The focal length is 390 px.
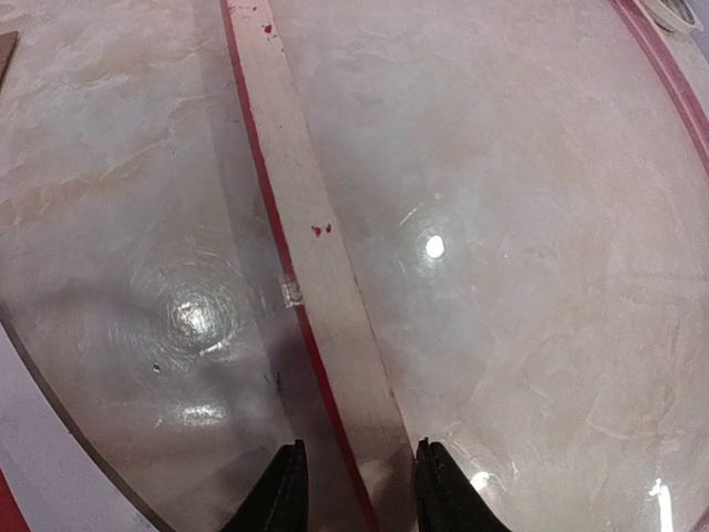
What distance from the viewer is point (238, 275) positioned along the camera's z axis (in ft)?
0.375

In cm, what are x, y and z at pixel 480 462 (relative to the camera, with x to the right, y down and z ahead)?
(4.3, 6.7, 11.8)

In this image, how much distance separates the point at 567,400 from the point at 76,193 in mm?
194

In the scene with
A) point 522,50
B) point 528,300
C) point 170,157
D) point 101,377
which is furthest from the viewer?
point 522,50

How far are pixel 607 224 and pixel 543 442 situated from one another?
0.344ft

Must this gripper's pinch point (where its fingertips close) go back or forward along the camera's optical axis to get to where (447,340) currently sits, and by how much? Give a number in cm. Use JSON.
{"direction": "forward", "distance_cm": 3.1}

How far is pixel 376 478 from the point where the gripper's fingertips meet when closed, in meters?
0.012

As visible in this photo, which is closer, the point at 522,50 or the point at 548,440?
the point at 548,440

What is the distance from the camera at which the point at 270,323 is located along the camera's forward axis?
11.3cm

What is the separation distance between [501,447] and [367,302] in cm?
7.1

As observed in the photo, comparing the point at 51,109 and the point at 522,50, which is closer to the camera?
the point at 51,109

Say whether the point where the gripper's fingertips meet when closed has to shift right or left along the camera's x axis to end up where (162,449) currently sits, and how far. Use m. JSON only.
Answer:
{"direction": "left", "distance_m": 0.058}

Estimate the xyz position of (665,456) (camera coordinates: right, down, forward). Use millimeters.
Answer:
(161, 98, 141)

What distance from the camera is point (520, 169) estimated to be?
0.151 m

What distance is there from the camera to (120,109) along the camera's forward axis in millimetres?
116

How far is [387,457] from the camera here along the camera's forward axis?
10.2 centimetres

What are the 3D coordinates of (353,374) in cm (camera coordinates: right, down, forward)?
(0.0, 3.0, 10.8)

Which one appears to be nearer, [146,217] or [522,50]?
[146,217]

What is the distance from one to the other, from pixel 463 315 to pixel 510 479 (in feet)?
0.209

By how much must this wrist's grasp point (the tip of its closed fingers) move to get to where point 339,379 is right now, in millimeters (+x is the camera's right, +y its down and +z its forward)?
(-6, -19, 13)

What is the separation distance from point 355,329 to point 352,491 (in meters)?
0.051

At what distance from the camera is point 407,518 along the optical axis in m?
0.097

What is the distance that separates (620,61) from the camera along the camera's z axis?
207mm

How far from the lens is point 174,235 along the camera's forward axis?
0.368 feet

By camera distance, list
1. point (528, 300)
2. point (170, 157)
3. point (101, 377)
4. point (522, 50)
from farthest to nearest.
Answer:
point (522, 50) > point (528, 300) > point (170, 157) > point (101, 377)

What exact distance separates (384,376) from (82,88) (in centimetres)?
15.1

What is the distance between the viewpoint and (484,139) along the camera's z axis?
0.492 ft
